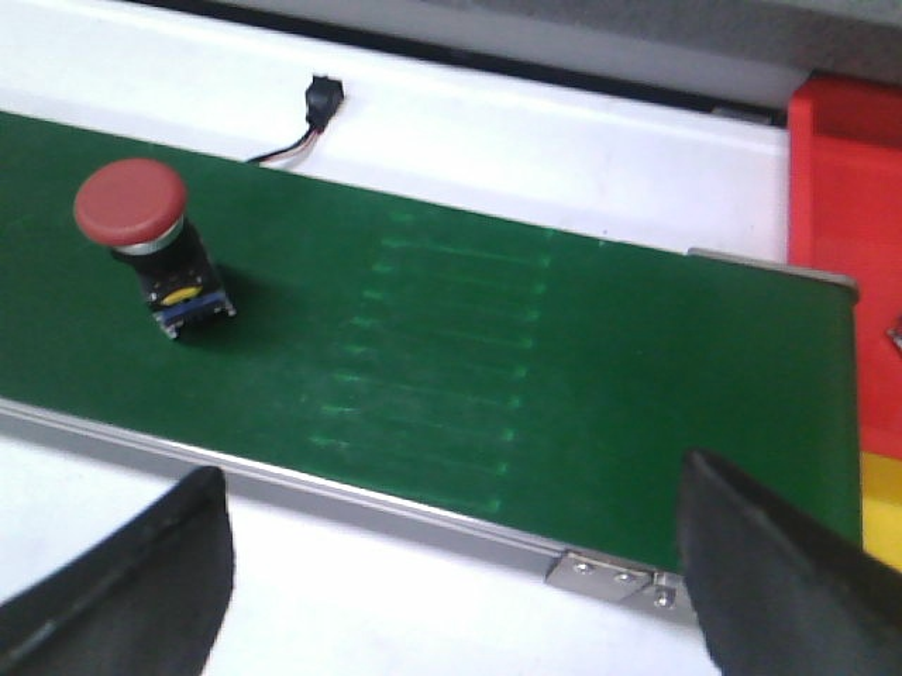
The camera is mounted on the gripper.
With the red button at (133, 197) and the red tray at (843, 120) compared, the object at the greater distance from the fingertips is the red tray.
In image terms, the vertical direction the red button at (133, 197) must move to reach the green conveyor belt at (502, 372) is down.
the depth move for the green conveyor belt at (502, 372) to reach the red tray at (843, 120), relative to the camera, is farther
